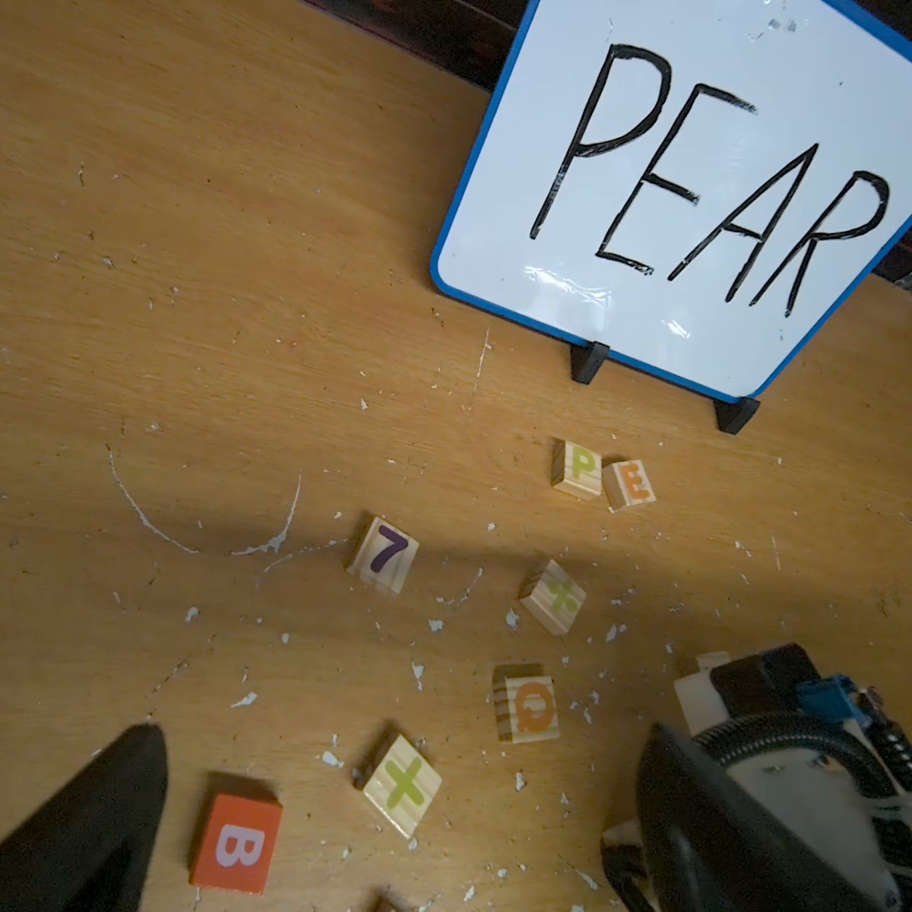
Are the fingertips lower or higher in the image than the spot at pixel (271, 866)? Higher.
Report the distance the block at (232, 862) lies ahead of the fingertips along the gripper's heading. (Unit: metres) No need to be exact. 0.05 metres.
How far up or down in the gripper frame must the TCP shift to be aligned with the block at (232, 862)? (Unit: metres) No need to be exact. 0.14 metres down.
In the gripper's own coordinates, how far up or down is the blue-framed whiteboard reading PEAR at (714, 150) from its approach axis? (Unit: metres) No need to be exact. 0.10 metres up.
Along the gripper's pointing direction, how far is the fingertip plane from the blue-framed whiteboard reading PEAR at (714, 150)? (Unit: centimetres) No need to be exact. 30 centimetres.
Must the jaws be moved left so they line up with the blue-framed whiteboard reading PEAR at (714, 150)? No.
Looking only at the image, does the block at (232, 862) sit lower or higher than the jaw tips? Lower.
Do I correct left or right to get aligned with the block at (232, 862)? Left.
